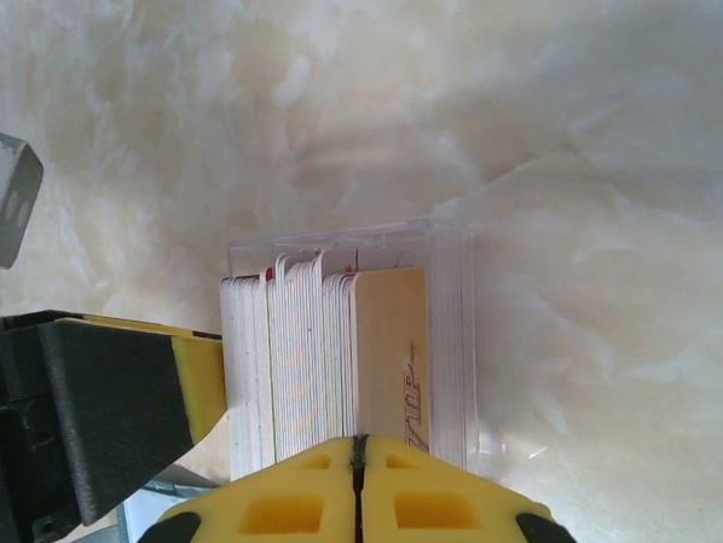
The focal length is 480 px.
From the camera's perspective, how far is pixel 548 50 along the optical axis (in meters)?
0.159

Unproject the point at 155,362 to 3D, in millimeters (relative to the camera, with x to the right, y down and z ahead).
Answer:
(-64, 28, 145)

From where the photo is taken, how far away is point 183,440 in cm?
14.7

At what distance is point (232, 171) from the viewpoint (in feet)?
0.798

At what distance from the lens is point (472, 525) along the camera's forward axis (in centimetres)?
6.4

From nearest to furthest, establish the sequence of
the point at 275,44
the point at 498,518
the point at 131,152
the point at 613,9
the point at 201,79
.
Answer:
1. the point at 498,518
2. the point at 613,9
3. the point at 275,44
4. the point at 201,79
5. the point at 131,152

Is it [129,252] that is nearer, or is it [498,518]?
[498,518]

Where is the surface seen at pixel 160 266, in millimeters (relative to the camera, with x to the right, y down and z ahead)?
(-119, -3, 280)

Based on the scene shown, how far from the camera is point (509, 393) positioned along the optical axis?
17.1 cm

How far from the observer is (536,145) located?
163 mm

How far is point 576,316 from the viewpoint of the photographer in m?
0.158

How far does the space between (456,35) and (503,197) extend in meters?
0.063

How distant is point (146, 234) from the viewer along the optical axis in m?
0.285

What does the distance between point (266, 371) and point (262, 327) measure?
0.045ft

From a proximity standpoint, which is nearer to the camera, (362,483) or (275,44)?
(362,483)

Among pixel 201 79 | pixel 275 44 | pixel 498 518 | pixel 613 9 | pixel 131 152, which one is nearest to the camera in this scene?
pixel 498 518

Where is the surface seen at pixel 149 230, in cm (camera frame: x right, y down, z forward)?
(-12.8, -2.5, 28.4)

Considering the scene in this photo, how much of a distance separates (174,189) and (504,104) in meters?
0.186

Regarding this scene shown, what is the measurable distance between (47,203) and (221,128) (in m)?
0.196

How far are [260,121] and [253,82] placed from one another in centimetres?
2.0

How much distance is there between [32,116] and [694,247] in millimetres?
428

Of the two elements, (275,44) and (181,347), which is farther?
(275,44)

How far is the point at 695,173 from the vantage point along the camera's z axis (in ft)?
0.457
